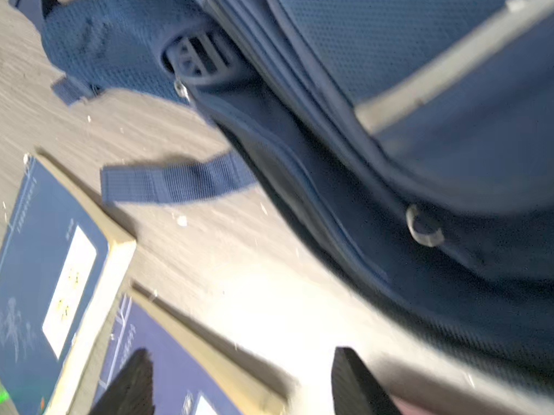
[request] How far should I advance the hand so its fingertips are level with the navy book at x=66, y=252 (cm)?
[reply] 15.8cm along the approach axis.
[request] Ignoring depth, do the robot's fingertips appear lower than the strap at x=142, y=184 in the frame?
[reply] Yes.
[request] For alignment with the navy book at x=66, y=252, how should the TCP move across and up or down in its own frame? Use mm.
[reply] You'd move 145mm left and 101mm down.
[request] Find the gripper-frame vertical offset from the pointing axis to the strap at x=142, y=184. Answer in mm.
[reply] You'd move 46mm down.
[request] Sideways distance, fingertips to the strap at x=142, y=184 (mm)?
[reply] Something like 80mm left.
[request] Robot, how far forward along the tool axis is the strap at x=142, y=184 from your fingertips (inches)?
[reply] Looks like 6.4in.
